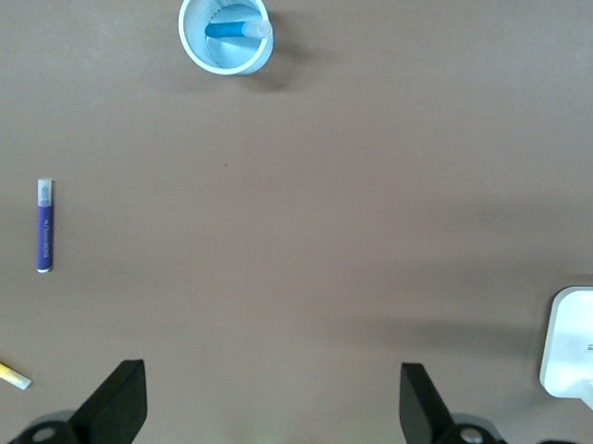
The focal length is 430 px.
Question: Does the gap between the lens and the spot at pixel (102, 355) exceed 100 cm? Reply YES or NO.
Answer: NO

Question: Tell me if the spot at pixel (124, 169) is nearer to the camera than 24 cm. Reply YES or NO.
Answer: NO

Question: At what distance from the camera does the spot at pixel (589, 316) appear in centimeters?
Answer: 57.4 cm

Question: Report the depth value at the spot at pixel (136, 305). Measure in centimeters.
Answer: 61.6 cm

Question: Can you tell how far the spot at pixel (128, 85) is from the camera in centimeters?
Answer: 53.5 cm

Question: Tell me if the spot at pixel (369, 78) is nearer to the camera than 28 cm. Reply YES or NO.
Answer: NO

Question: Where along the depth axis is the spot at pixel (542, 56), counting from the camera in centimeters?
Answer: 50.3 cm

